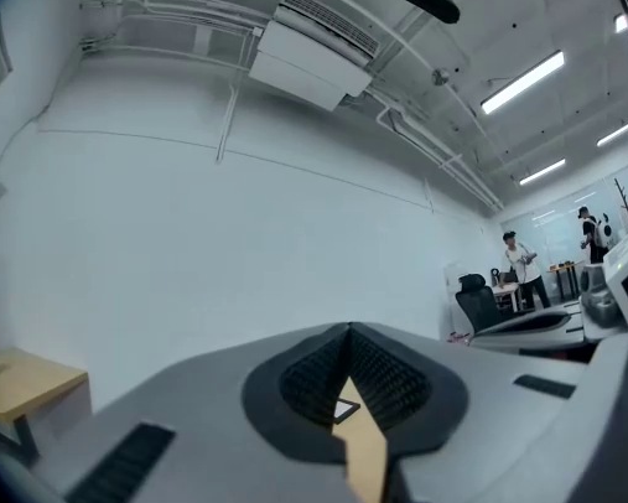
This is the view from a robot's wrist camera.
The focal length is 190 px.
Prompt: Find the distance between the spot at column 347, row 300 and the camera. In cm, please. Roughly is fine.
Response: 111

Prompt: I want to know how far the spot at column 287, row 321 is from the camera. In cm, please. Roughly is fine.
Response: 92

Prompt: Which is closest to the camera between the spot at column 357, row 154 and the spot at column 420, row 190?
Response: spot at column 357, row 154

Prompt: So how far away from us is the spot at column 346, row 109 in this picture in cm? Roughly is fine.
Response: 169

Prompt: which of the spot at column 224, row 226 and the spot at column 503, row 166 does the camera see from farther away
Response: spot at column 503, row 166

